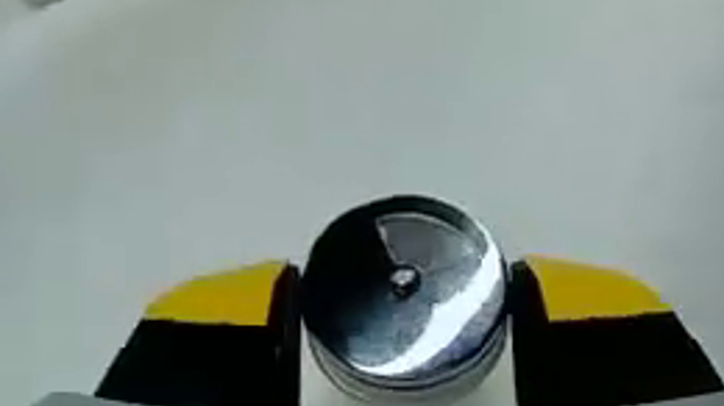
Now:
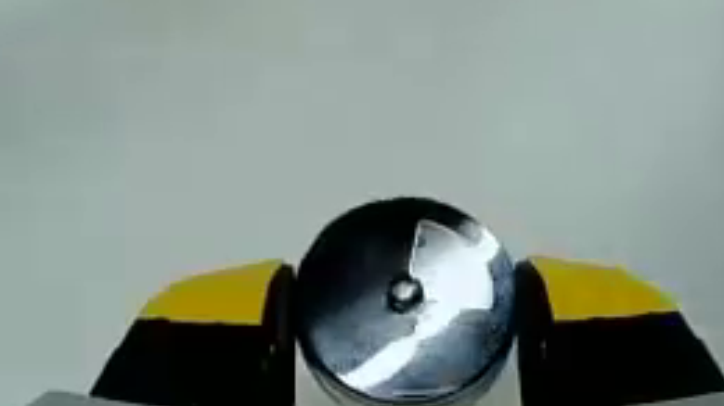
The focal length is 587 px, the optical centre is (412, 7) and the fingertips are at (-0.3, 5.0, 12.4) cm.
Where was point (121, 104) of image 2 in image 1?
[101, 177]
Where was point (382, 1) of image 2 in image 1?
[346, 59]
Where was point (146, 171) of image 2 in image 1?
[131, 236]
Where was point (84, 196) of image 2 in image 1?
[74, 263]
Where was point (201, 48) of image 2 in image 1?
[174, 119]
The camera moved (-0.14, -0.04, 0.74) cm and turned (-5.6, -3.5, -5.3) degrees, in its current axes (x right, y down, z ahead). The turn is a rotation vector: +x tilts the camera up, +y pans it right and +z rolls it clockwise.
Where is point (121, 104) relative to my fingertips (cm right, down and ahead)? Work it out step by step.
Match in image 1: (101, 177)
Lens distortion: too large to triangulate
Depth by eye: about 23.0 cm
Right of the camera: about -12.6 cm
Down from the camera: about 4.2 cm
From the fingertips = (right, down, depth) - fingertips = (-12.6, 4.2, 23.0) - (-0.3, 5.0, 12.4) = (-12.3, -0.8, 10.6) cm
Between the fingers? no
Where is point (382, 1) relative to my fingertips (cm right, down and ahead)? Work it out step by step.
Match in image 1: (346, 59)
Lens distortion: small
With the camera's turn undone = (346, 59) rotated by (5.6, 3.5, 5.3) degrees = (380, -3)
Shift in y = -3 - 1 = -4 px, too small to triangulate
Depth by eye: about 27.4 cm
Right of the camera = (x - centre x) * depth / focal length = (382 - 412) * 27.4 / 587 = -1.4 cm
Down from the camera = (y - centre y) * depth / focal length = (1 - 7) * 27.4 / 587 = -0.3 cm
From the fingertips = (right, down, depth) - fingertips = (-1.4, -0.3, 27.4) - (-0.3, 5.0, 12.4) = (-1.1, -5.3, 15.0) cm
Between the fingers? no
